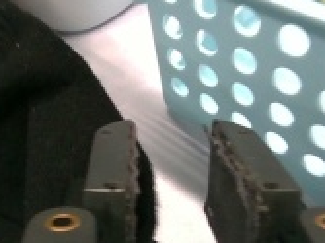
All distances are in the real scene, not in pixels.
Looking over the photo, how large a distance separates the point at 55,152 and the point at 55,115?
0.65 inches

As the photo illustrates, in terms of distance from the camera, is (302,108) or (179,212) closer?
(302,108)

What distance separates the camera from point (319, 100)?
12.2cm

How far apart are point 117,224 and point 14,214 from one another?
3.92 inches

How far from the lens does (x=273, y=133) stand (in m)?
0.148

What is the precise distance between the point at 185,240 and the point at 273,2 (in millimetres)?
88

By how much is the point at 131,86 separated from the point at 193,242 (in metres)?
0.086

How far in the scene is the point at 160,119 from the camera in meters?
0.191

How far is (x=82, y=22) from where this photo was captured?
0.752 ft

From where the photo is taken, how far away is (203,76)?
15.7cm

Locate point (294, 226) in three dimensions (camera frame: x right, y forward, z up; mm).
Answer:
(23, 74, -18)

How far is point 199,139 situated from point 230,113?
2.7cm

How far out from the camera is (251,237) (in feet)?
0.258

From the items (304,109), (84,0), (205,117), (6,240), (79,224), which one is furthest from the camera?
(84,0)

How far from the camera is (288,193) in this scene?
76mm

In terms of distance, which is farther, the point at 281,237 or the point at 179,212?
the point at 179,212

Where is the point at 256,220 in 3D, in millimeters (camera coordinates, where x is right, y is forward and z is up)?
(17, 77, -18)

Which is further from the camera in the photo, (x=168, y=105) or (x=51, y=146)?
(x=168, y=105)

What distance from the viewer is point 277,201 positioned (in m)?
0.076

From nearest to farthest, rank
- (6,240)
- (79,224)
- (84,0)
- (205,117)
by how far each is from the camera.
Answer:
(79,224)
(6,240)
(205,117)
(84,0)

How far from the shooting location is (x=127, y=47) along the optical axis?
0.226 metres

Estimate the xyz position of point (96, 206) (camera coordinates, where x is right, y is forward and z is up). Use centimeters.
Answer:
(-1.2, 7.3, -1.5)

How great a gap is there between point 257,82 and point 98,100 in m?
0.063
